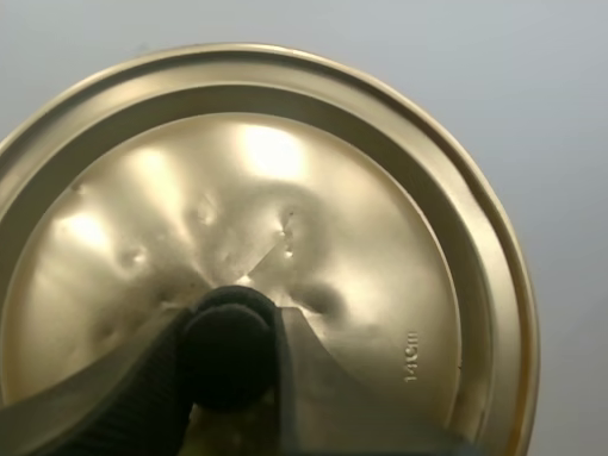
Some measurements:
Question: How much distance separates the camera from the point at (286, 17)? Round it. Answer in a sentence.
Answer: The point at (286, 17) lies at roughly 0.39 meters from the camera.

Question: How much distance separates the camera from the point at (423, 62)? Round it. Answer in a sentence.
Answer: The point at (423, 62) lies at roughly 0.42 meters from the camera.

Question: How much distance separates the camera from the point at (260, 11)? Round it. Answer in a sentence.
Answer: The point at (260, 11) lies at roughly 0.39 meters from the camera.

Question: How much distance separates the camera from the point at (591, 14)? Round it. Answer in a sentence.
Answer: The point at (591, 14) lies at roughly 0.45 meters from the camera.

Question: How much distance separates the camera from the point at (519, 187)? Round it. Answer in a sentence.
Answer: The point at (519, 187) lies at roughly 0.47 meters from the camera.

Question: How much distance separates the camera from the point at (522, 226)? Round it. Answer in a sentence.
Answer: The point at (522, 226) lies at roughly 0.47 meters from the camera.

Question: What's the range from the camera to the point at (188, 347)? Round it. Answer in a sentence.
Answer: From the lens, the point at (188, 347) is about 0.11 meters away.

